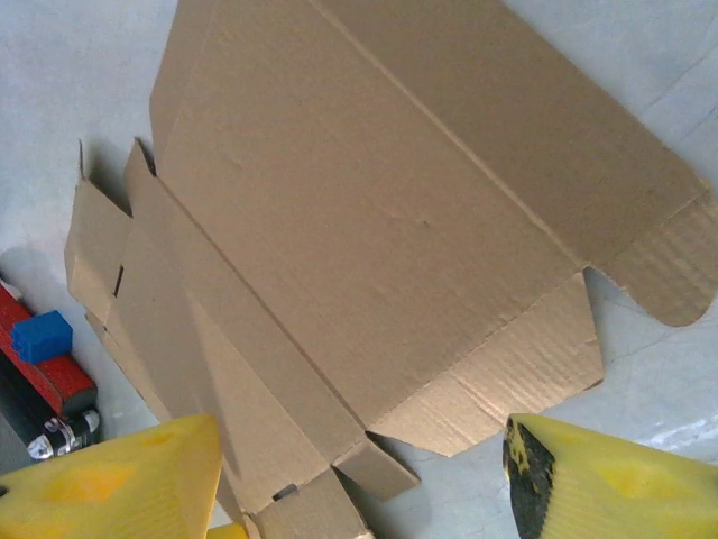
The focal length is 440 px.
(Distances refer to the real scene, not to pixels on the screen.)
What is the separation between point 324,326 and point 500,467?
0.109 metres

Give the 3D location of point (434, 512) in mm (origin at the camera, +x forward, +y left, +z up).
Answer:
(232, -43, -128)

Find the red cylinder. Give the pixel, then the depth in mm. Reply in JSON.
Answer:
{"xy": [42, 368], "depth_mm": 429}

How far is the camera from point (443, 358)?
0.200 meters

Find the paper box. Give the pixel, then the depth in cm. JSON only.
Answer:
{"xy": [381, 226], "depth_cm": 19.8}

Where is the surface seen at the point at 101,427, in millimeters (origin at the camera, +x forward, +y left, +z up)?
(476, 275, -170)

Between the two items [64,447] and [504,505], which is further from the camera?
[64,447]

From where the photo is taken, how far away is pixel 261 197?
0.234 meters

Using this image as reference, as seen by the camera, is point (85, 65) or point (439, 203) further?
point (85, 65)

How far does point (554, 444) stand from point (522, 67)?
12.4cm

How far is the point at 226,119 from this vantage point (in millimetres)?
232

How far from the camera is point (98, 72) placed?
28.3 centimetres

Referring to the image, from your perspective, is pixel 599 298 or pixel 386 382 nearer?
pixel 599 298

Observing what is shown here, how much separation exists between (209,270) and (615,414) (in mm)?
229

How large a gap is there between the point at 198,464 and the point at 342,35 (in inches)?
6.58

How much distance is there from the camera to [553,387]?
0.175 meters

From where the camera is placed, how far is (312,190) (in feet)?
0.701

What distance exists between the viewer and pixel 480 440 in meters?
0.202

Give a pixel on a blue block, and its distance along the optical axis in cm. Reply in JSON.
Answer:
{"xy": [42, 335], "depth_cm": 42.2}

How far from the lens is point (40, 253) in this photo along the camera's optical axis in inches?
16.73
